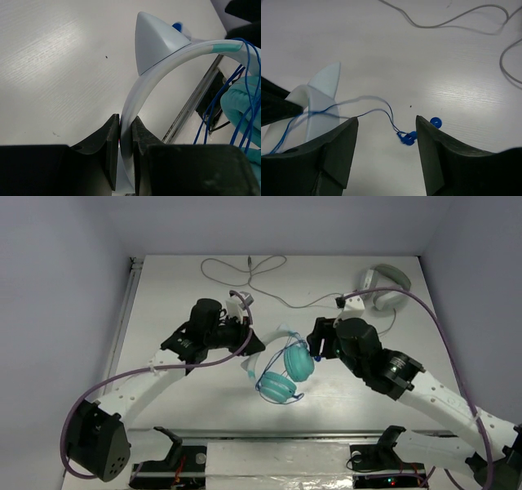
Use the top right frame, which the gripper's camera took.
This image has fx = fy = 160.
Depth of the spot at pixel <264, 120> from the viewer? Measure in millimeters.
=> 205
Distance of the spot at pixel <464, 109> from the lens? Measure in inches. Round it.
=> 14
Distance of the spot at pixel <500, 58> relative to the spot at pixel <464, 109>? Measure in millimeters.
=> 138
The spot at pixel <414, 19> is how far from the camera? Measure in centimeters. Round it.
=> 42
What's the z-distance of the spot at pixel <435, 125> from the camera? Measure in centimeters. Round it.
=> 35
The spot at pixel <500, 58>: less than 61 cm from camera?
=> Yes.
